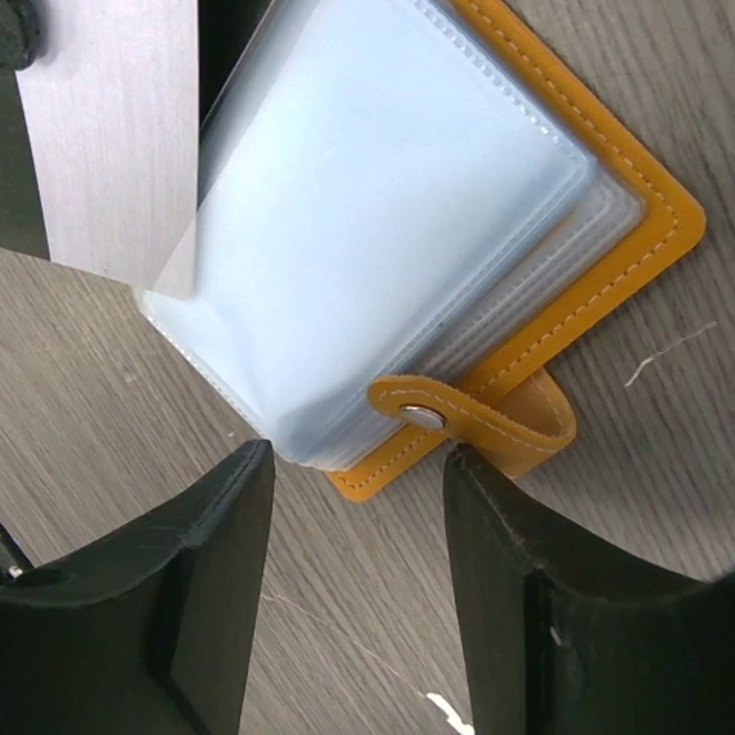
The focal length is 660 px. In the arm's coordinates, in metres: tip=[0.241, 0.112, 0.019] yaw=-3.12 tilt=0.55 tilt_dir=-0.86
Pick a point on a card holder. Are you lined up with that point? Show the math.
Card holder: pixel (431, 190)
Where the gripper would land: (356, 452)
Offset right in the picture ≈ 0.016 m
Offset up in the picture ≈ 0.060 m
Picture right, in the arm's axes = (cos(yaw), sin(yaw)) = (cos(-3.12), sin(-3.12)) = (-1.000, -0.022)
Picture up, in the arm's axes = (-sin(yaw), cos(yaw)) = (0.022, -1.000)
Move = offset right × picture right + offset up × picture up = 0.016 × (-1.000, -0.022) + 0.060 × (0.022, -1.000) = (-0.015, -0.060) m
New position = tip + move = (0.241, 0.112) + (-0.015, -0.060) = (0.226, 0.052) m
Distance to move = √((-0.015)² + (-0.060)²) = 0.062 m
Lined up (within 0.02 m)? 0.062 ≥ 0.02, so no
